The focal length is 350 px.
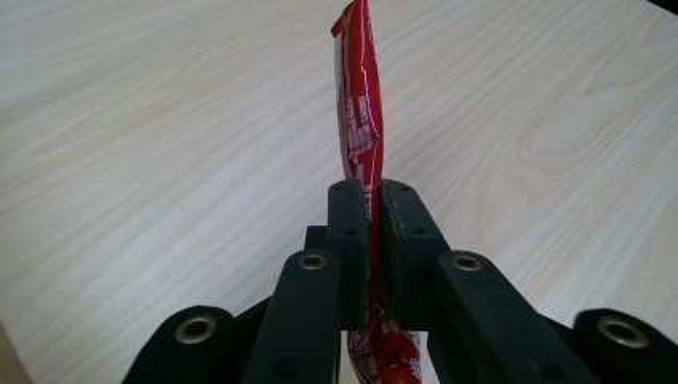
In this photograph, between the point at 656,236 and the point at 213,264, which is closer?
the point at 213,264

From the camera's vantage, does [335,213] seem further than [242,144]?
No

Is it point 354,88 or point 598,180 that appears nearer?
point 354,88

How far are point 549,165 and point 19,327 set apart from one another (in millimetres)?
262

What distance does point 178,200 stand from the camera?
0.555 feet

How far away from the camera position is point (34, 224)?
159 millimetres

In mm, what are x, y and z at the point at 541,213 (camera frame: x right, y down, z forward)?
(105, 11, 179)

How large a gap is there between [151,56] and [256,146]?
0.10m

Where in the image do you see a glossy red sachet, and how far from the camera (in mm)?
(358, 112), 105 mm

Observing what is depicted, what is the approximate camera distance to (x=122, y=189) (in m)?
0.17

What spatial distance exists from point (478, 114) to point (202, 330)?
0.20 m

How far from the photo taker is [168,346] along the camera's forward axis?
0.182 feet

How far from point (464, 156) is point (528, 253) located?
0.06 m

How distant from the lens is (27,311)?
0.14m

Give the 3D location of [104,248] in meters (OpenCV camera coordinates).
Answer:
(-0.106, 0.025, 0.155)

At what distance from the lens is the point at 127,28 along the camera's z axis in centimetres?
23.0

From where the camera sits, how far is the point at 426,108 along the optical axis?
0.21 m

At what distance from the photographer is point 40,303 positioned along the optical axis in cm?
14.3
